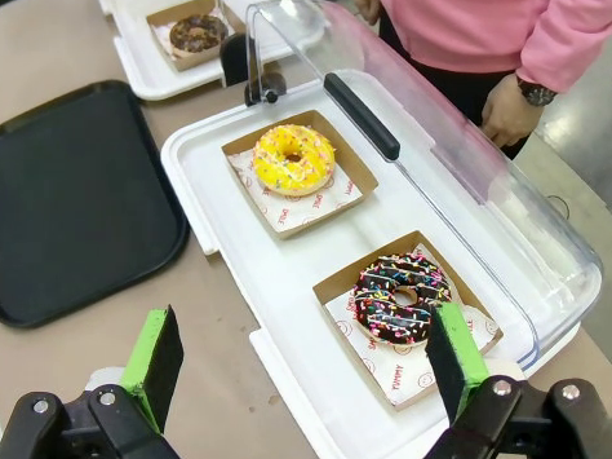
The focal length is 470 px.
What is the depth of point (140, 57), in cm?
68.7
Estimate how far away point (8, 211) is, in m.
0.50
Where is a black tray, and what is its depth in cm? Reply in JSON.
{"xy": [81, 216], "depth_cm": 50.7}
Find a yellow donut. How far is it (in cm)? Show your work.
Location: (295, 158)
Edge pixels: (255, 156), (334, 164)
Size in pixels = sqrt((334 - 255)^2 + (164 - 156)^2) = 79 px
Actual size ≈ 9.1 cm
Distance from the camera = focal length * actual size / size in pixels = 470 * 9.1 / 79 = 54.1 cm
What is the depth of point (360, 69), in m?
0.43
